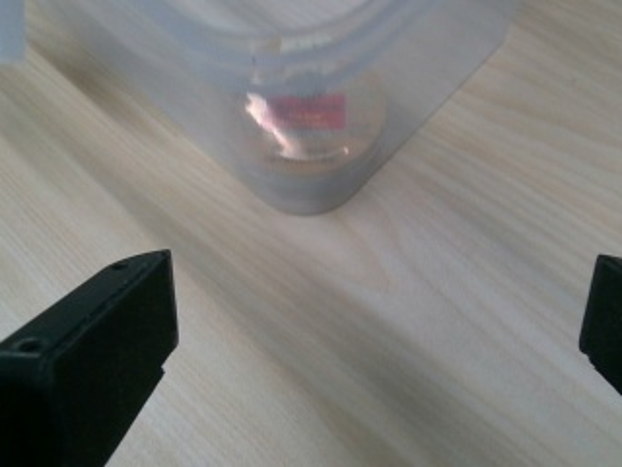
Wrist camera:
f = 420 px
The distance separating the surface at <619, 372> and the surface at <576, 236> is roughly 126 millimeters.
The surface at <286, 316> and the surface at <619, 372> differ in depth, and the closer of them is the surface at <619, 372>.
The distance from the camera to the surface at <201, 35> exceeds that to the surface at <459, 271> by 56 millimeters.
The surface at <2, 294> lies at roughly 190 millimeters from the camera.
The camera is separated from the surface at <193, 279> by 187 millimeters.
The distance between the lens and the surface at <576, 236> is 184 millimeters.
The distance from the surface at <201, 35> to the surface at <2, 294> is 161 millimeters.
